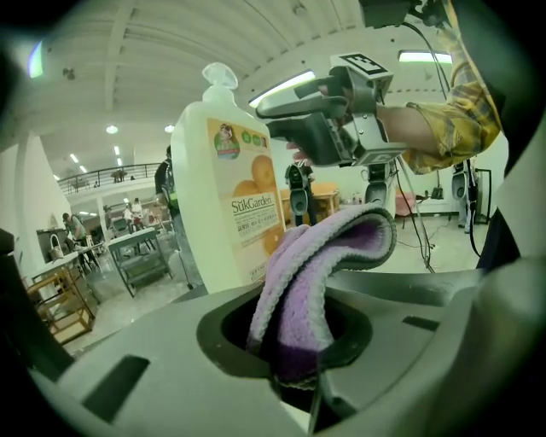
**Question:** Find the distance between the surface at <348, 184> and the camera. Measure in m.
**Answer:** approximately 3.124 m

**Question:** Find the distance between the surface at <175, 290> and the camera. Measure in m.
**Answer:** approximately 1.214 m

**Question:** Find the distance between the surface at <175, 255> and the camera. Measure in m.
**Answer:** approximately 1.233 m

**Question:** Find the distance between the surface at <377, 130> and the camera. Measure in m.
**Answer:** approximately 0.112 m

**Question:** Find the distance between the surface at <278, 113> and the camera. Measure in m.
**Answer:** approximately 0.128 m

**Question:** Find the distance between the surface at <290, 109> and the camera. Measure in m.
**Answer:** approximately 0.122 m

